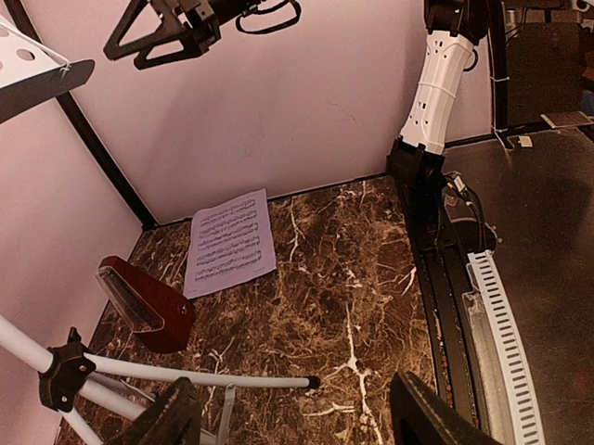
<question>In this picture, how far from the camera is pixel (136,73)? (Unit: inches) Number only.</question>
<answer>25.3</answer>
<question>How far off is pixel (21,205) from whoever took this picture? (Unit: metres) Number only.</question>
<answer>0.532</answer>
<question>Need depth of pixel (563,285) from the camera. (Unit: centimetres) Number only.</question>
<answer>34.7</answer>
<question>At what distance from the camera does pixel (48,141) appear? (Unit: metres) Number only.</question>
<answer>0.621</answer>
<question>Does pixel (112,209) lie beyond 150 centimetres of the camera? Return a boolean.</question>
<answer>False</answer>
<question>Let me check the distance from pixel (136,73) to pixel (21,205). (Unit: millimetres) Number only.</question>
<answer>406</answer>
